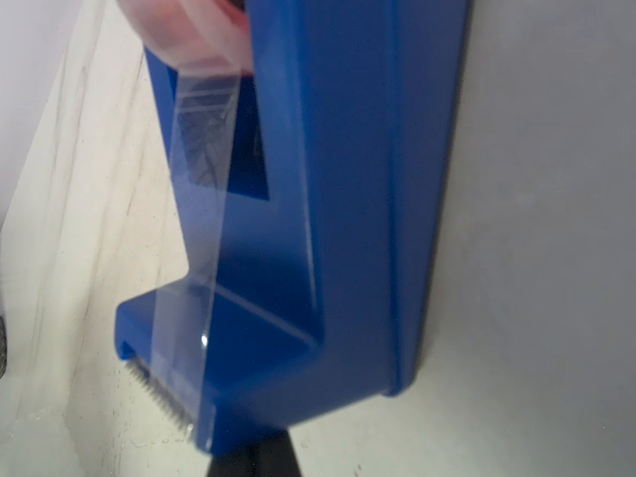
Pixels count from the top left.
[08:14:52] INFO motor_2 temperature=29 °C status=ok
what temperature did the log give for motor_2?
29 °c
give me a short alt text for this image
a close-up of a blue desktop dispenser with clear tape pulled down to its toothed cutter.
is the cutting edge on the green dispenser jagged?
yes, but the dispenser is blue
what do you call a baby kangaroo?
a joey
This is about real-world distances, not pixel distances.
distance from the spot at pixel (404, 445) to the spot at pixel (354, 149)?
3.4 inches
Looking at this photo, what's the depth of the spot at pixel (404, 445)?
4.7 inches
How far off is the tape dispenser at (355, 224) from whoever took this picture?
3.1 inches
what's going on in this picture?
a blue tape dispenser is seen up close on a pale surface, with a strip of clear tape stretched from the roll to the serrated edge.
